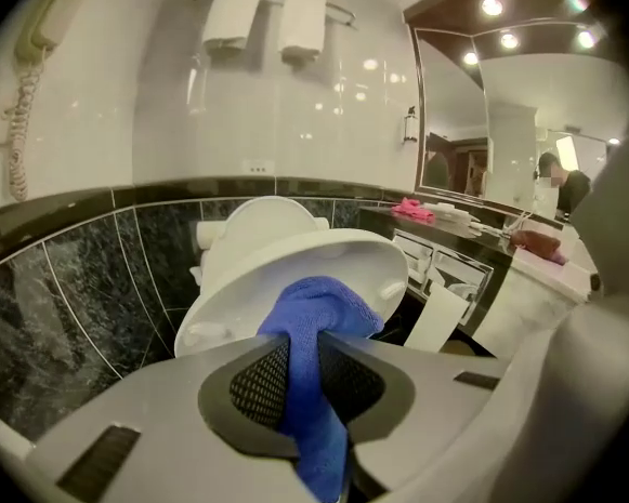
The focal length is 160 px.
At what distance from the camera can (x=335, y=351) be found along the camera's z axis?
8.0 centimetres

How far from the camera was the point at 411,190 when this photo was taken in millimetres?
753

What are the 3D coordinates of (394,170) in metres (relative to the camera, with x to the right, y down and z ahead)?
(0.368, -0.367, 0.666)

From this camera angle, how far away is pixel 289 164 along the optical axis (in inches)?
19.34

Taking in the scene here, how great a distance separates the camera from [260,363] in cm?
6.5

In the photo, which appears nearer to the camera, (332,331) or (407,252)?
(332,331)

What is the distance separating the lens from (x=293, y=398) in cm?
8.4

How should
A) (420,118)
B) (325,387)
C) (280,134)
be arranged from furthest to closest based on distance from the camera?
(420,118) > (280,134) > (325,387)

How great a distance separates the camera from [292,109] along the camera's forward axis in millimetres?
422

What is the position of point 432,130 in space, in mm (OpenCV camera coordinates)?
(616, -614, 628)

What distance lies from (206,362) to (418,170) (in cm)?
99.1

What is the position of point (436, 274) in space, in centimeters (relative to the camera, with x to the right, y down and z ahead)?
(33.2, 6.2, 39.1)

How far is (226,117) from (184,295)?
2.066 ft

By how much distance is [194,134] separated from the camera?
34.0 centimetres

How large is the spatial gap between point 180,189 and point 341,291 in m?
0.54

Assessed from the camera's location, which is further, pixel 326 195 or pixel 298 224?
pixel 326 195

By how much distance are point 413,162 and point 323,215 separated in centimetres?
55.6

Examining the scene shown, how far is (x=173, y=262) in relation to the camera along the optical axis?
0.44 meters

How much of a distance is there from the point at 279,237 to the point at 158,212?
41.1 cm

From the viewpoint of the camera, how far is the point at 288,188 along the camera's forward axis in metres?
0.52

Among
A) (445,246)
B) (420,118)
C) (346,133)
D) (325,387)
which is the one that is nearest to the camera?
(325,387)

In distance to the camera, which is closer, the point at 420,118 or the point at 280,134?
the point at 280,134

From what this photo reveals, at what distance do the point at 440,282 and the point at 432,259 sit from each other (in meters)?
0.07
